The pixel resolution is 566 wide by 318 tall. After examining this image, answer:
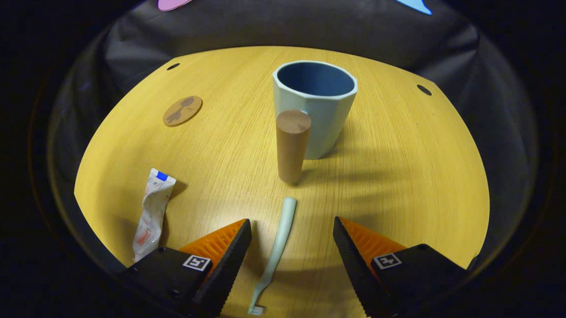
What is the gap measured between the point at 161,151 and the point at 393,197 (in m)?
0.328

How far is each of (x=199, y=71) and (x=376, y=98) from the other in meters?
0.450

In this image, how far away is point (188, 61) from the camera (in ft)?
1.378

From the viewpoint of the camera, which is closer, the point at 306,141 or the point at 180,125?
the point at 306,141

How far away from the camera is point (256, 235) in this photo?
142 millimetres

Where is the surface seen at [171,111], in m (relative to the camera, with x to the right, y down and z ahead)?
(-0.213, -0.099, 0.242)

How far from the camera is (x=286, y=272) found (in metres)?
0.120

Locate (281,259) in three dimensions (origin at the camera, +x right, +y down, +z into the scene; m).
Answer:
(-0.003, 0.109, 0.128)

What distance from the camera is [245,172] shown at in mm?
180

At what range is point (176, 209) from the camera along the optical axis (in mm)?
154

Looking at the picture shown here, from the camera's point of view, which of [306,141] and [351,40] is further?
[351,40]

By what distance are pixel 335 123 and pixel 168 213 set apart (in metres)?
0.217

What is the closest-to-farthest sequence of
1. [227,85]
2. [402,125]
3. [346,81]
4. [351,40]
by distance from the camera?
[346,81] < [402,125] < [227,85] < [351,40]

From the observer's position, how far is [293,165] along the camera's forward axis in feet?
0.409

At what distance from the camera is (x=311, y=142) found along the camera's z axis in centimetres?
15.4

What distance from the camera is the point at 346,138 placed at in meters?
0.203

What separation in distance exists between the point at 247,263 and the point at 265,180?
0.340 ft

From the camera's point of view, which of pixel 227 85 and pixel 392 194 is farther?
pixel 227 85

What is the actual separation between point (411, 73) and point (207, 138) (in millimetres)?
672

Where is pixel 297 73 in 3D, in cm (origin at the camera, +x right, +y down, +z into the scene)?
(1.3, -10.1, 14.8)

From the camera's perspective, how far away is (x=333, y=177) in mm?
173

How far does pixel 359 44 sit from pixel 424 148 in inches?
17.50

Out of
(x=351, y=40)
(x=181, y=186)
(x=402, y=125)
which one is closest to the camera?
(x=181, y=186)
